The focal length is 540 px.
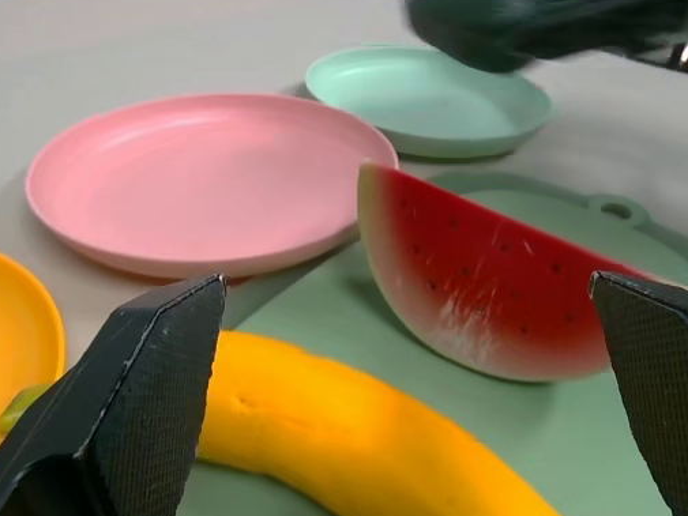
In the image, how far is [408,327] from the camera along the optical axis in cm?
19.6

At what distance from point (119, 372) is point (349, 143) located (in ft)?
0.898

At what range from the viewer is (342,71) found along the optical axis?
1.465 feet

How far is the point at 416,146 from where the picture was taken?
326mm

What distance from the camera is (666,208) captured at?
318 millimetres

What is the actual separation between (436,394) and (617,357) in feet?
0.345

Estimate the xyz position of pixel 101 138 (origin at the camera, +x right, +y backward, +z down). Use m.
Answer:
(-0.139, -0.308, -0.069)

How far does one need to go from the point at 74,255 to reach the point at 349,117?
6.68 inches

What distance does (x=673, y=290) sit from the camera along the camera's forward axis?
0.267 feet

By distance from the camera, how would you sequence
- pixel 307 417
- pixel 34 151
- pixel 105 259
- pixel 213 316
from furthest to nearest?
1. pixel 34 151
2. pixel 105 259
3. pixel 307 417
4. pixel 213 316

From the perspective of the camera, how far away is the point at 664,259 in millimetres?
249

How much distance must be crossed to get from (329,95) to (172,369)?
36.1 cm

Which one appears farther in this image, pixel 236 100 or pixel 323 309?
pixel 236 100

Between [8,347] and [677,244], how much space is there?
30.5cm

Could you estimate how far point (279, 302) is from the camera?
216mm

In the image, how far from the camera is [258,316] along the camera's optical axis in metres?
0.208

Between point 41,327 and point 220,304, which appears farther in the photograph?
point 41,327

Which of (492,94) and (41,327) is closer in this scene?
(41,327)

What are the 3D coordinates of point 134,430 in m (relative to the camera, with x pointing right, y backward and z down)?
(-0.025, -0.064, 0.020)

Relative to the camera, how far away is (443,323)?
18.3 cm

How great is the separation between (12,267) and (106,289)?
0.037 metres

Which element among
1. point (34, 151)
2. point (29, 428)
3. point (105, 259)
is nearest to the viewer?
point (29, 428)

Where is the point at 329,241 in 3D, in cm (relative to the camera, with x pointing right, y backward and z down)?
(-0.6, -23.2, -0.7)
